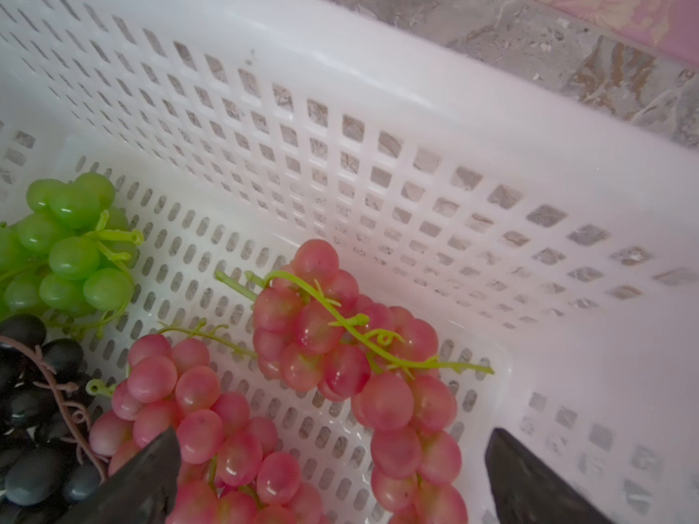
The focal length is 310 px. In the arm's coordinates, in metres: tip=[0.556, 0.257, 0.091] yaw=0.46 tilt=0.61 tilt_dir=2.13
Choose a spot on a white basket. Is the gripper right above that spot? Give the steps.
White basket: pixel (576, 247)
Where the gripper would land: (338, 396)
Gap right in the image ≈ 0.064 m
Gap up in the image ≈ 0.054 m
Image right, in the arm's axes = (cos(yaw), sin(yaw)) = (cos(0.46), sin(0.46)) = (0.896, 0.444)
Image up, in the arm's axes = (-sin(yaw), cos(yaw)) = (-0.444, 0.896)
Move = gap right × image right + gap up × image up = 0.064 × (0.896, 0.444) + 0.054 × (-0.444, 0.896) = (0.033, 0.077) m
Goal = tip + move = (0.556, 0.257) + (0.033, 0.077) = (0.589, 0.334) m
Length of the move = √(0.033² + 0.077²) = 0.084 m
Lined up (within 0.02 m)? 0.084 ≥ 0.02, so no
